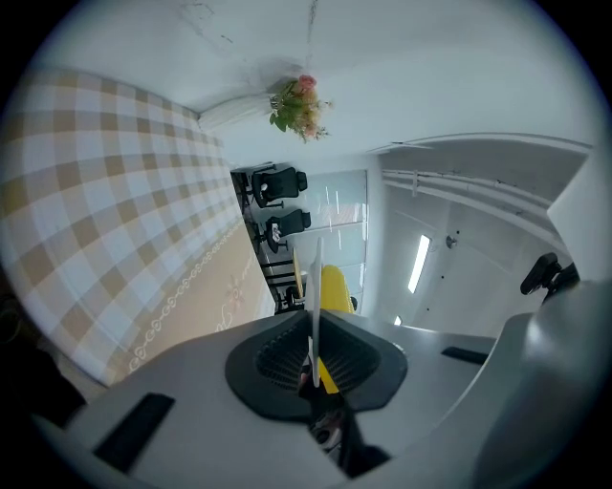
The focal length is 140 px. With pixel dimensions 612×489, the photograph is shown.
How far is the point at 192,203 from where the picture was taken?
0.28 m

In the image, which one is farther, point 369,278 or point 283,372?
point 369,278

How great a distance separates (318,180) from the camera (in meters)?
2.53

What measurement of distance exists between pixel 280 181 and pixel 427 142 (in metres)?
2.06

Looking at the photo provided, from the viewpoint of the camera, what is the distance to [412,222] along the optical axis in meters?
2.65

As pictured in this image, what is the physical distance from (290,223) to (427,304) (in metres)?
3.87

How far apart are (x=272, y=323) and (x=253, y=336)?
0.056 feet

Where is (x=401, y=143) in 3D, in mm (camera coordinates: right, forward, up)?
(1005, 1224, 1063)

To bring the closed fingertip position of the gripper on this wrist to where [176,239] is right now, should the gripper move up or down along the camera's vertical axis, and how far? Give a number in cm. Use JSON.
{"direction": "up", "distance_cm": 5.8}

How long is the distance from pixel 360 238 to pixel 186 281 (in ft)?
10.80

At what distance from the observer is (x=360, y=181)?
262.2cm

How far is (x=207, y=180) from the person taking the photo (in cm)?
33.8

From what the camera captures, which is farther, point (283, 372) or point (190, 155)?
point (190, 155)

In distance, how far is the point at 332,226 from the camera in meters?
2.98

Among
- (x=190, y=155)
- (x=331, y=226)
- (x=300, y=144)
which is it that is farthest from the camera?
(x=331, y=226)

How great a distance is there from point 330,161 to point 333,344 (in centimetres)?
279.1

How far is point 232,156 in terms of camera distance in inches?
37.15

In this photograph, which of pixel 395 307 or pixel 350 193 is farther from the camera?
pixel 395 307

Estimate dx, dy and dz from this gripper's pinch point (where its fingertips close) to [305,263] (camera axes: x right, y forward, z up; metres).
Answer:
(-0.072, 3.139, -0.440)

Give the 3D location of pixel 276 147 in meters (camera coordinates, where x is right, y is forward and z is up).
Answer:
(-0.257, 1.041, 0.769)

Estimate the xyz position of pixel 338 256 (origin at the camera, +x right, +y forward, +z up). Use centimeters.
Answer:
(71.5, 330.4, -34.9)

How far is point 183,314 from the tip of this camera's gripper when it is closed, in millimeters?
264

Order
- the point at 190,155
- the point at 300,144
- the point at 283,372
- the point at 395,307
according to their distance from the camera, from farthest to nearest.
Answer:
1. the point at 395,307
2. the point at 300,144
3. the point at 190,155
4. the point at 283,372

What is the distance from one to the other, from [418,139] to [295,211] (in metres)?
2.06

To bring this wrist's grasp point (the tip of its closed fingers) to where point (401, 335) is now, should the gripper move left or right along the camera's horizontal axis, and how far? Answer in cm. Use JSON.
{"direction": "right", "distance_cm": 4.2}

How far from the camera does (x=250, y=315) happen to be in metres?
0.46

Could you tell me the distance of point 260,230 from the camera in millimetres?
2736
